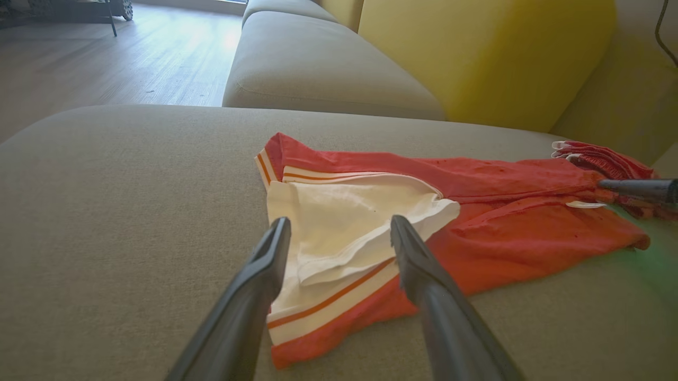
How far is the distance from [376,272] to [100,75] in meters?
1.76

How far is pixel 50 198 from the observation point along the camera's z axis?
8.08 inches

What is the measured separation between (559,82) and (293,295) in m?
0.84

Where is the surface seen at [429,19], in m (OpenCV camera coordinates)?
(0.293, -0.595, 0.828)

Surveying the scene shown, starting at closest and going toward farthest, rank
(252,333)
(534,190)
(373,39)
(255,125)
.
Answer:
(252,333) < (534,190) < (255,125) < (373,39)

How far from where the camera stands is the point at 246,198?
236 mm

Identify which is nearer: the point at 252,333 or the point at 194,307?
the point at 252,333

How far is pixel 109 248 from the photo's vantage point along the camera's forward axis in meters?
0.18

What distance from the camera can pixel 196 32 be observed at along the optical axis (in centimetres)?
212.4

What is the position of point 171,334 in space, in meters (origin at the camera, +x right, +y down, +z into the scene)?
(-0.100, 0.079, 0.151)

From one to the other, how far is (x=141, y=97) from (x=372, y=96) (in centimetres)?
110.8

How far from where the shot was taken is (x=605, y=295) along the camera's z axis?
0.768 ft

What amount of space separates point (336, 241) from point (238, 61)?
0.68 metres

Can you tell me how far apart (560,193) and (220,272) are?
37.3 centimetres

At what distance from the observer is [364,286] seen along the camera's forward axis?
176mm

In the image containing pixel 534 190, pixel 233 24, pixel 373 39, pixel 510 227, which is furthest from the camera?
pixel 233 24

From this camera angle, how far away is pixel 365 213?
22.4cm

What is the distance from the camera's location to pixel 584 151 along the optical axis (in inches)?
14.78

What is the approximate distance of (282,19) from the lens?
1.15 m

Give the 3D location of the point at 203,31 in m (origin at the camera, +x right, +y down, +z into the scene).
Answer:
(-1.173, -1.477, 2.186)

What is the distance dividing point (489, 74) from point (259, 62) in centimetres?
57.4

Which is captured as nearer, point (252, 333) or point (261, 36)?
point (252, 333)

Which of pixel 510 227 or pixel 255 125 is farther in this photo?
pixel 255 125
